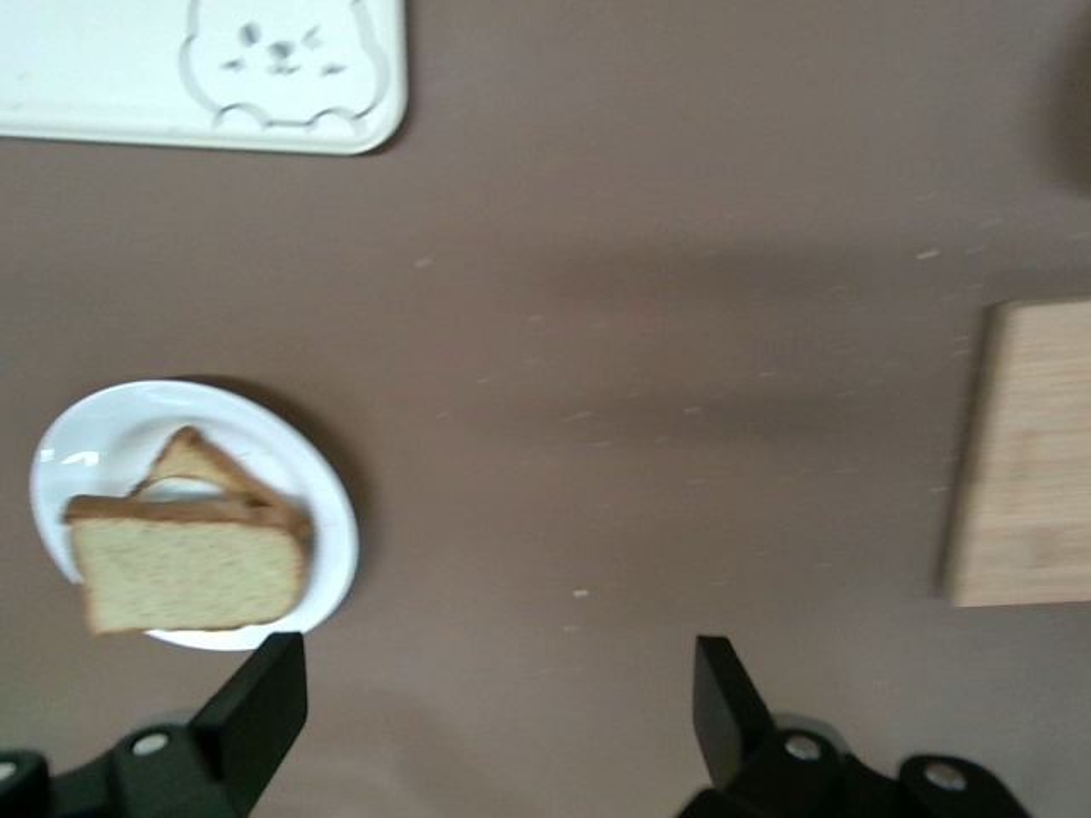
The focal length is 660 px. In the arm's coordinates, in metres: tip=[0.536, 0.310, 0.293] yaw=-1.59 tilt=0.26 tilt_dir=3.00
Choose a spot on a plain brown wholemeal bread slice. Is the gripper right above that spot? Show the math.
Plain brown wholemeal bread slice: pixel (188, 563)
Spot straight below the gripper: (541, 336)
Offset right in the image ≈ -0.242 m
Offset up in the image ≈ -0.141 m
Image right, in the arm's axes = (cos(yaw), sin(yaw)) = (cos(-1.59), sin(-1.59)) = (-0.019, -1.000)
Image up, in the arm's axes = (-sin(yaw), cos(yaw)) = (1.000, -0.019)
Move = offset right × image right + offset up × image up = -0.242 × (-0.019, -1.000) + (-0.141) × (1.000, -0.019) = (-0.136, 0.245) m
Goal = tip + move = (0.536, 0.310) + (-0.136, 0.245) = (0.400, 0.555) m
Distance to move = √((-0.136)² + 0.245²) = 0.280 m
Lined up (within 0.02 m)? 0.280 ≥ 0.02, so no
